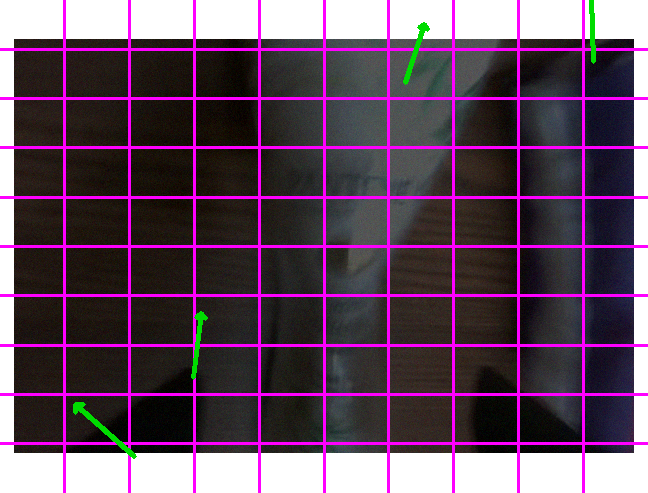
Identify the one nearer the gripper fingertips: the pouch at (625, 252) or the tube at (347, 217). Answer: tube
